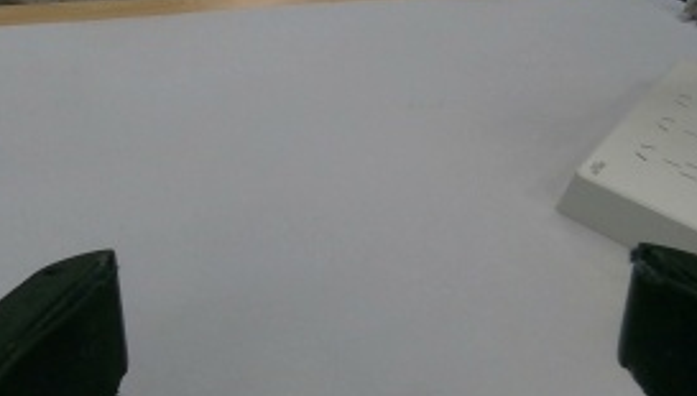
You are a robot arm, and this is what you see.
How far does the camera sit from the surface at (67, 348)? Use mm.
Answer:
73 millimeters
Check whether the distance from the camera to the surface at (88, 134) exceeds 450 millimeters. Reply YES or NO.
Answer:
NO
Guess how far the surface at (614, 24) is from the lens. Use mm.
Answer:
539 millimeters
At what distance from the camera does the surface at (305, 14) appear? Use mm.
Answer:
460 millimeters
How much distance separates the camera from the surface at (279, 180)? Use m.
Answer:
0.28 meters
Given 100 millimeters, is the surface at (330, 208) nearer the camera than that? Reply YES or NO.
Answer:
NO
